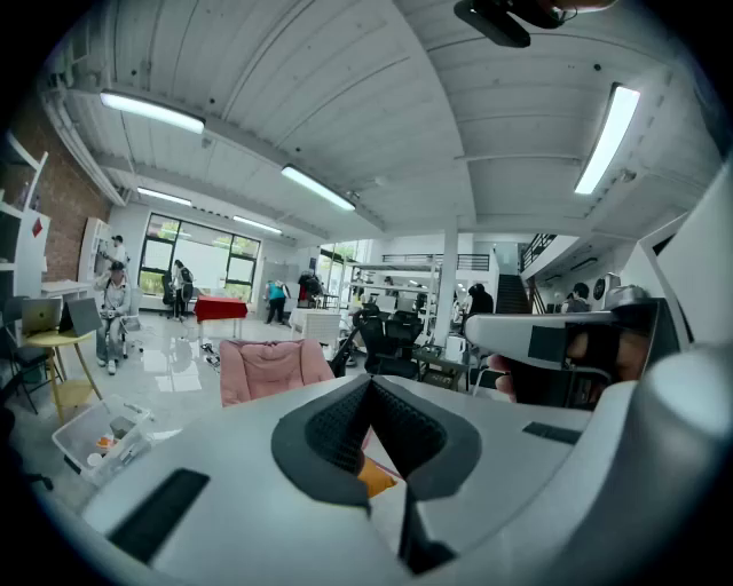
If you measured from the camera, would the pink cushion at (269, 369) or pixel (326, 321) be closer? the pink cushion at (269, 369)
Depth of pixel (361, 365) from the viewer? 280.9cm
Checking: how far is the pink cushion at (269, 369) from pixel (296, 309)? 254.2cm
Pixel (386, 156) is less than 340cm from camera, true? yes
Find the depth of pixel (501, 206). 214.3cm
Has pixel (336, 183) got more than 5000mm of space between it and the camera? no
